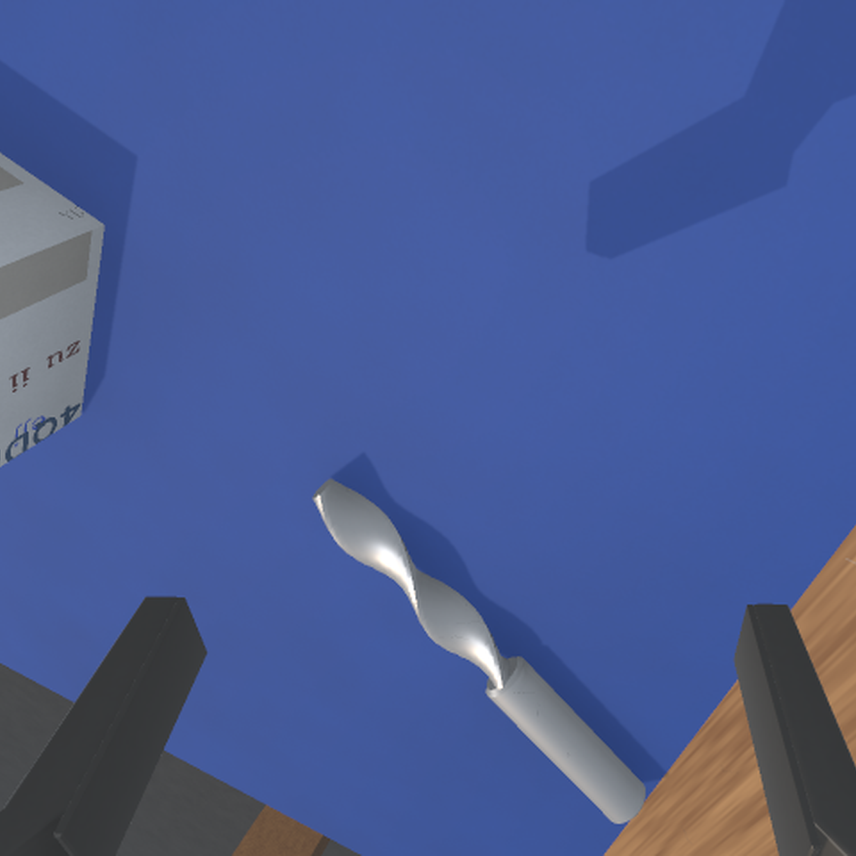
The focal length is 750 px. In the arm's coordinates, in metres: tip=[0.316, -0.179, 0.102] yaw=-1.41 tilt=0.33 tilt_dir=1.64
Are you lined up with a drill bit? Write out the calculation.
Drill bit: at (475, 642)
Where the gripper would land: (589, 409)
Gap right in the image ≈ -0.024 m
Gap up in the image ≈ -0.064 m
Image right, in the arm's axes = (cos(yaw), sin(yaw)) = (cos(-1.41), sin(-1.41)) = (0.160, -0.987)
Image up, in the arm's axes = (-sin(yaw), cos(yaw)) = (0.987, 0.160)
Move = gap right × image right + gap up × image up = -0.024 × (0.160, -0.987) + (-0.064) × (0.987, 0.160) = (-0.067, 0.013) m
New position = tip + move = (0.316, -0.179) + (-0.067, 0.013) = (0.249, -0.166) m
Length of the move = √((-0.067)² + 0.013²) = 0.068 m
Lined up (within 0.02 m)? 0.068 ≥ 0.02, so no
